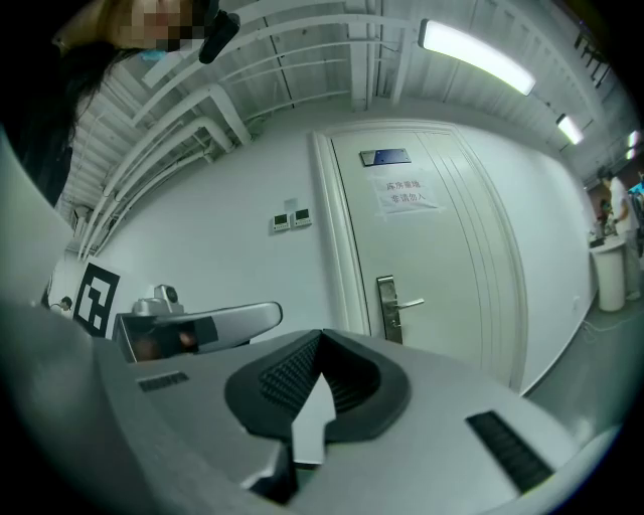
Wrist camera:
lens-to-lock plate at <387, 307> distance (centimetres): 57.0
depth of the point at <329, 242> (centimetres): 66.2
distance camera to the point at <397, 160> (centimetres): 69.9
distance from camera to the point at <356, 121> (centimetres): 79.1
